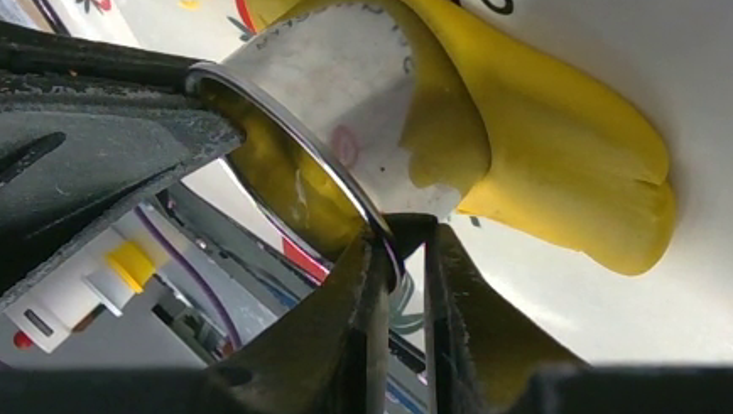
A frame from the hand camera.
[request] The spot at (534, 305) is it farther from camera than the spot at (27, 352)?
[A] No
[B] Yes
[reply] A
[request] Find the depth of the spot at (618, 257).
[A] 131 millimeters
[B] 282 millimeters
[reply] A
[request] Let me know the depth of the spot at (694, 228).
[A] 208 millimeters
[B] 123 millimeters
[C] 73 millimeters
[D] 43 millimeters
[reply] B
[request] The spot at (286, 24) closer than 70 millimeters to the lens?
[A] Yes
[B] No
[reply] B
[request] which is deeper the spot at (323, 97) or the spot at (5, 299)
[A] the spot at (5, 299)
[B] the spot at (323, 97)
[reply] A
